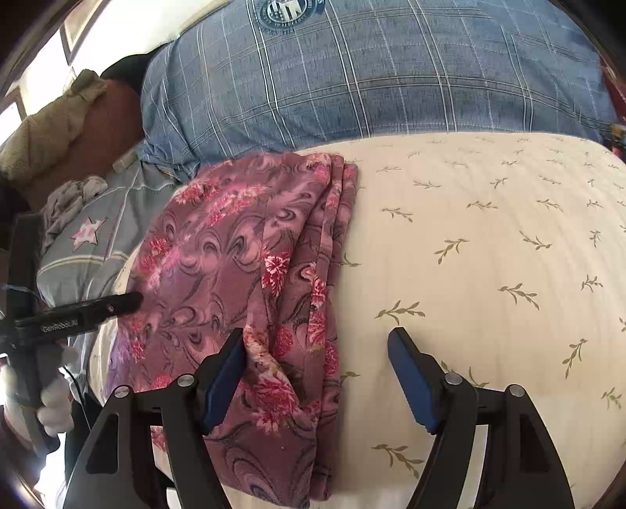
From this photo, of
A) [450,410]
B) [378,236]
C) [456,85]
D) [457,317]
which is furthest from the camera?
[456,85]

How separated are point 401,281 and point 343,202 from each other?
7.7 centimetres

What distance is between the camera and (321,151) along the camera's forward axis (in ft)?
0.984

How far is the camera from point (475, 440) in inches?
2.65

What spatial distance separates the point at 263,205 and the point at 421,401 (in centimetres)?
14.9

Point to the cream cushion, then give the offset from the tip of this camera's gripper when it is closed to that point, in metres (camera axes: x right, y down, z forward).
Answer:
(489, 255), offset (0.104, -0.044, -0.009)

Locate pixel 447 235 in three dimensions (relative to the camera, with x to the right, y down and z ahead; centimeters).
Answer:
(8.4, -2.1, 14.1)

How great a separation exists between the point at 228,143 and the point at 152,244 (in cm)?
37.7

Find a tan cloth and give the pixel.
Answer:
(47, 141)

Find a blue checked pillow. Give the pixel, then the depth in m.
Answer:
[372, 78], 0.321 m

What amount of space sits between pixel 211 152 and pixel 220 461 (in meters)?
0.573

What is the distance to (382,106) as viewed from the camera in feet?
1.132

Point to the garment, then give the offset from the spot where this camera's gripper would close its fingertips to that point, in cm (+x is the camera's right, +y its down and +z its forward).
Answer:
(243, 274), offset (-4.2, -3.2, -0.1)

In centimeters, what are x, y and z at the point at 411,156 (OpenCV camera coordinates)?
(9.8, -11.4, 21.9)

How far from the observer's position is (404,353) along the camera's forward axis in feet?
0.292

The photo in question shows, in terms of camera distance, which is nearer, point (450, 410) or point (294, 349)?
point (450, 410)

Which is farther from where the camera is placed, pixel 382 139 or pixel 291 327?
pixel 382 139

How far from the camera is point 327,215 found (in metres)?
0.157

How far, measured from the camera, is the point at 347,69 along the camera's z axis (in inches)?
12.68

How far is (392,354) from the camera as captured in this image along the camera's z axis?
0.331 ft

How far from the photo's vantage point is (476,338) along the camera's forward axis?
0.317 ft

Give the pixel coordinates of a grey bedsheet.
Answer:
(102, 243)
